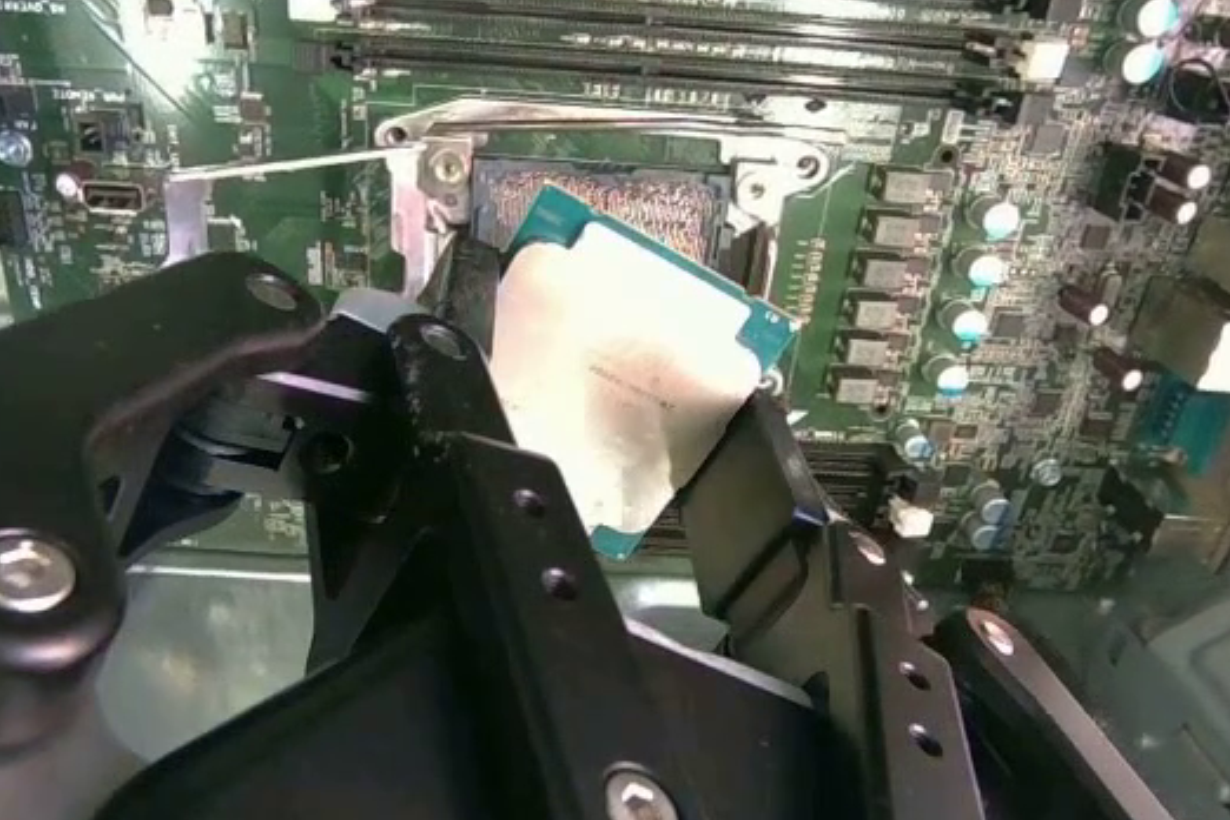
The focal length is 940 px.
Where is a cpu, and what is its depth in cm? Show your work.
Position in the image: (632, 380)
Opposite edges: (494, 308), (712, 445)
Apparent size = sqrt((712 - 494)^2 + (445 - 308)^2) = 257 px
True size ≈ 4.1 cm
Distance = focal length * true size / apparent size = 940 * 4.1 / 257 = 15.0 cm
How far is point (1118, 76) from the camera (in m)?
0.203
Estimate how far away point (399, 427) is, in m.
0.102
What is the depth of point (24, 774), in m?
0.059
